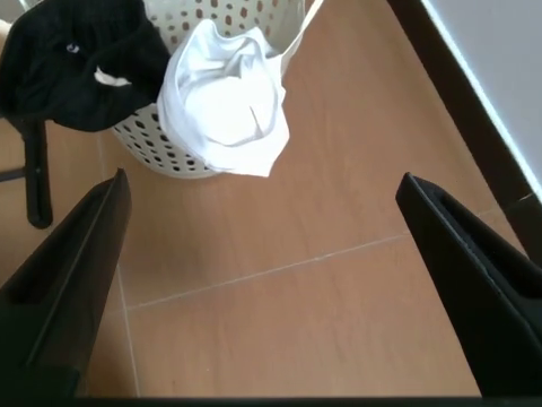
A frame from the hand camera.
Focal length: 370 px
Estimate the real-world distance between the point at <308, 373> and the point at <451, 341>. Measure in inches. Answer: 11.2 inches
Which is at a greater distance from the camera, the point at <84, 55> or the point at <314, 374>? Answer: The point at <314, 374>
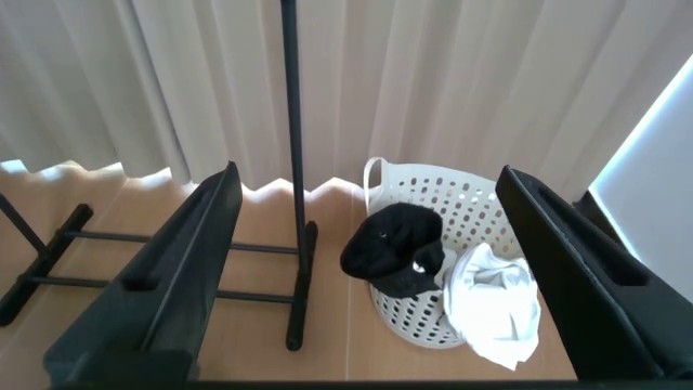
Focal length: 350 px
Estimate the real-world distance between the point at <28, 49> and the point at <400, 44>. Measure in inches. Answer: 39.9 inches
Which is at a greater distance from the camera, the point at <400, 44> or the point at <488, 176>? Answer: The point at <488, 176>
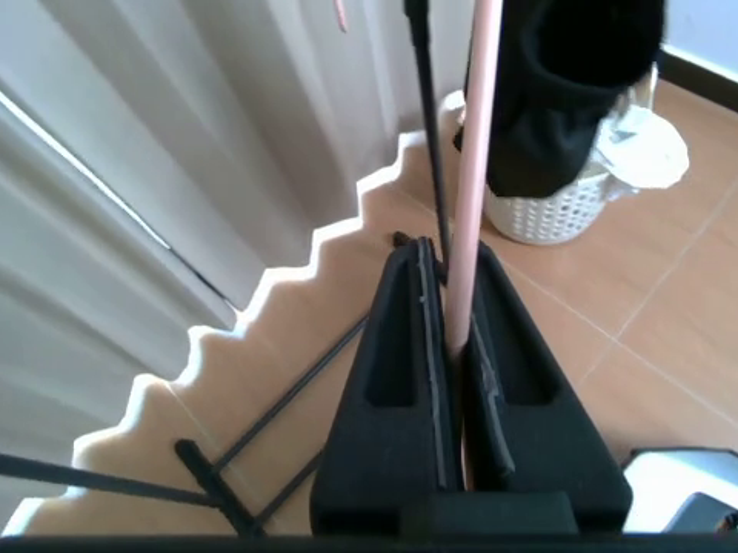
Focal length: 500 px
Estimate the real-world distance between the point at <259, 266> and the point at <678, 347>. Measure in inches. Answer: 42.2 inches
